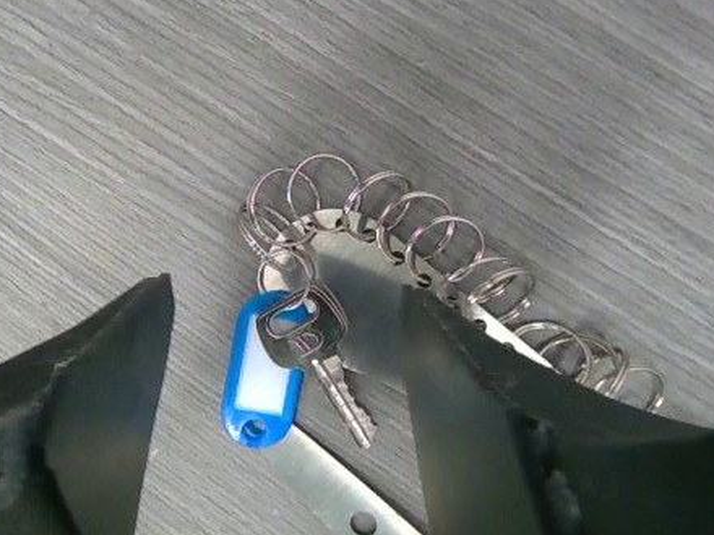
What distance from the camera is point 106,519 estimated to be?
0.104 meters

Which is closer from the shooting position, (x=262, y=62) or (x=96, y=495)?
(x=96, y=495)

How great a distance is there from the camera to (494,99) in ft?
0.586

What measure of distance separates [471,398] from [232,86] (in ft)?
0.409

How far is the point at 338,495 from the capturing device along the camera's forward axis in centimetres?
19.9

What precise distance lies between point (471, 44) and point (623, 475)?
0.477ft

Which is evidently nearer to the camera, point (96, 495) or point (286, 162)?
point (96, 495)

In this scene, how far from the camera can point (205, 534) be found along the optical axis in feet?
0.672

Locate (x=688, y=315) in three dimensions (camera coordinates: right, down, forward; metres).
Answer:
(0.090, 0.013, 0.183)

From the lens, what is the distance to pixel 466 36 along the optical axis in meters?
0.177

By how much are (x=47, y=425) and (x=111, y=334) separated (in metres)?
0.030

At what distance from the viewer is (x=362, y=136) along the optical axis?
0.183 m

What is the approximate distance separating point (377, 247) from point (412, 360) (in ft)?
0.168

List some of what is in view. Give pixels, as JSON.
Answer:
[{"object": "keyring", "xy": [422, 232]}]

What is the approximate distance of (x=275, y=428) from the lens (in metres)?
0.192

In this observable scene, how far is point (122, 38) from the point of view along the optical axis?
18.4 centimetres

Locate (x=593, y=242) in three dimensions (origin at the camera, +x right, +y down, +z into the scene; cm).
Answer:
(6.5, -0.7, 18.2)

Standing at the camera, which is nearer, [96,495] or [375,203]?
[96,495]
